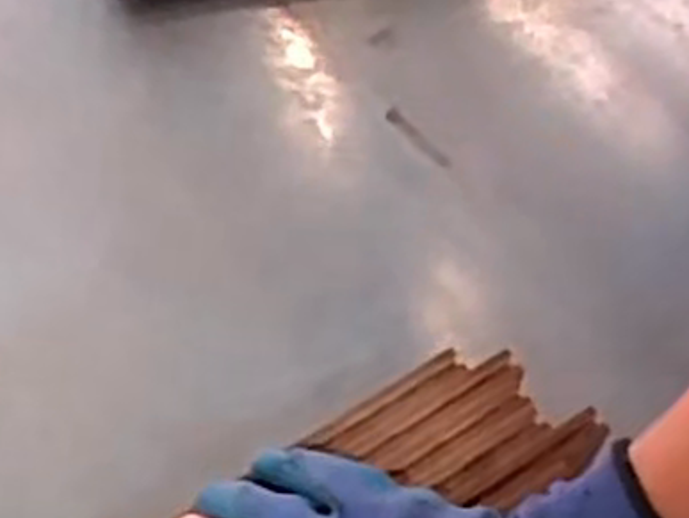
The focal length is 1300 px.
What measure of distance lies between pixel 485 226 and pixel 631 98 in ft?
0.42

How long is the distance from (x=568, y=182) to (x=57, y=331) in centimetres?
30.0

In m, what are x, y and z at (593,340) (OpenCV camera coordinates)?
(0.133, 0.044, 0.701)

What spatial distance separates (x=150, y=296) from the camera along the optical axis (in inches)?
27.73

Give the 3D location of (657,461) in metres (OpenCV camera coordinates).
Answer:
(0.118, 0.076, 0.497)

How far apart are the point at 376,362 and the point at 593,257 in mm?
137

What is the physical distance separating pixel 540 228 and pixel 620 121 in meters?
0.09

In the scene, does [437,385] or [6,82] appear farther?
[6,82]

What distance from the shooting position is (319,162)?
2.476ft

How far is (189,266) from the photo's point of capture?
2.353 ft

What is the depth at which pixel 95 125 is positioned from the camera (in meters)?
0.77

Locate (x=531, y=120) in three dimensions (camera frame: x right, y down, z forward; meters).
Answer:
(0.110, -0.082, 0.771)

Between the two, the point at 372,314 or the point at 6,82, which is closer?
the point at 372,314

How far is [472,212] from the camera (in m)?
0.74

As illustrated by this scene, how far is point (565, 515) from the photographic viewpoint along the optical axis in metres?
0.51

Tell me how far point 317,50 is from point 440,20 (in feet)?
0.27

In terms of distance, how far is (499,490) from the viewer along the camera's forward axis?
588 millimetres

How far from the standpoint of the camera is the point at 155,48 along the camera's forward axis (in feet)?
2.62

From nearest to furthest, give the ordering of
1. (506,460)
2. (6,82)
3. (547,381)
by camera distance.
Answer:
1. (506,460)
2. (547,381)
3. (6,82)

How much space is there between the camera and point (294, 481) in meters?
0.57

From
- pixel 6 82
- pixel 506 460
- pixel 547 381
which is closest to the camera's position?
pixel 506 460

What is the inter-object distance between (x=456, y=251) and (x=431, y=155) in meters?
0.06
